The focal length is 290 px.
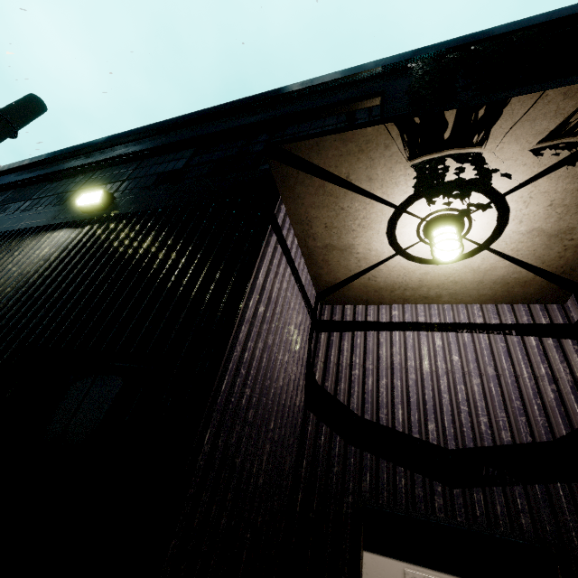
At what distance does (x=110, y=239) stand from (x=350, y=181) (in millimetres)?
2881

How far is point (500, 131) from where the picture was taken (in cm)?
216

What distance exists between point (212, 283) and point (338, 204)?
150 centimetres

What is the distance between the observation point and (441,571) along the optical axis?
2.54 m

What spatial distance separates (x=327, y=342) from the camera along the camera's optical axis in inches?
159

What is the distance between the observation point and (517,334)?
11.1 ft

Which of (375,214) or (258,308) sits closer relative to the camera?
(258,308)

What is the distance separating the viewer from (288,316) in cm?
316

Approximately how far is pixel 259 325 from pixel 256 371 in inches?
15.0

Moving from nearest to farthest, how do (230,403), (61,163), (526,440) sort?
(230,403), (526,440), (61,163)

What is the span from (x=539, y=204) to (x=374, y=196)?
142cm

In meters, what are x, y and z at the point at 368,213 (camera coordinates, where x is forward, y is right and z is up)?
(2.97, 0.82, 0.78)

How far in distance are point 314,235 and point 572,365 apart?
3.07 metres

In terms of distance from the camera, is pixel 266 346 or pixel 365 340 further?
pixel 365 340

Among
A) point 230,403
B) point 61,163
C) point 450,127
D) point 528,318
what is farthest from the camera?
point 61,163

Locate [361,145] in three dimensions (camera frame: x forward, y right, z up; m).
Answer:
(2.45, 0.62, 1.21)

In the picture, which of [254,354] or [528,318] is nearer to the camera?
[254,354]

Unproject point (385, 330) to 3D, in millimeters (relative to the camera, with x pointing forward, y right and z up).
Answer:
(3918, 1304, -557)

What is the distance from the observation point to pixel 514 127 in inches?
83.8

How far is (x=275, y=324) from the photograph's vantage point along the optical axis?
9.25 feet

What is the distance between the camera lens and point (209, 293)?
2404 millimetres

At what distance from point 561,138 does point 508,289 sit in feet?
6.00

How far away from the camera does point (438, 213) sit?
282 cm
